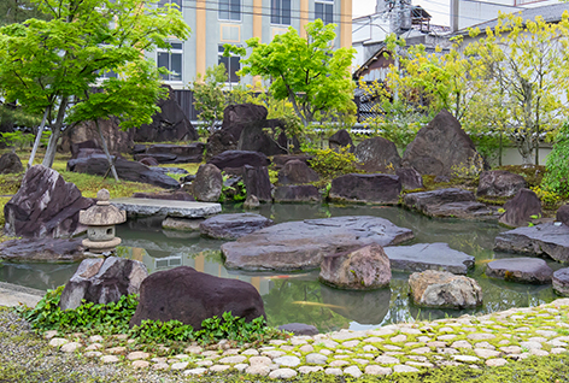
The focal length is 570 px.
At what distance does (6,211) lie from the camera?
31.5 feet

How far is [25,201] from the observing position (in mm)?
9520

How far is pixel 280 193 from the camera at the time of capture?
51.2 ft

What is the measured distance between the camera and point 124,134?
69.1 ft

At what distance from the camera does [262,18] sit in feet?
112

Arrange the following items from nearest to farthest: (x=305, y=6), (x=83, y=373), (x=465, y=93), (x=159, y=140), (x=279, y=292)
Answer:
1. (x=83, y=373)
2. (x=279, y=292)
3. (x=465, y=93)
4. (x=159, y=140)
5. (x=305, y=6)

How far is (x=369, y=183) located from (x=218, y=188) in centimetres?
393

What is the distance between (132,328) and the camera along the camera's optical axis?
4.70 meters

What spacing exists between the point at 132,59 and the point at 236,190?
444cm

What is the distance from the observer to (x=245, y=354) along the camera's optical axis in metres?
4.23

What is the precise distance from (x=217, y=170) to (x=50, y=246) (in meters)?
6.19

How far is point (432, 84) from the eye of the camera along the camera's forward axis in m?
17.7

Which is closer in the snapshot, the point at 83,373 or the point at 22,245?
the point at 83,373

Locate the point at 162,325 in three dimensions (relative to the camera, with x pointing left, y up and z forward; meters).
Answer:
(0.94, -1.04, 4.59)

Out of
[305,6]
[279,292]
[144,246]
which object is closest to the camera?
[279,292]

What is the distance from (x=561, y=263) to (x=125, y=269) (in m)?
6.32

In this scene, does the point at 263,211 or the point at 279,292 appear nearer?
the point at 279,292

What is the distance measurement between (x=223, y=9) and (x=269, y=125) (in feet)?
52.0

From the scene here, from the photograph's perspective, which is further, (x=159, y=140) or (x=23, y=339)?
(x=159, y=140)

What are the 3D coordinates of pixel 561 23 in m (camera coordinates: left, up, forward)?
(-7.36, 4.46, 14.50)

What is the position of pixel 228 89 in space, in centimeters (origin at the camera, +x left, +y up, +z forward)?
(293, 539, 3000)

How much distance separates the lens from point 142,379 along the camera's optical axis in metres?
3.76

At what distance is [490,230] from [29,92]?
1013 cm
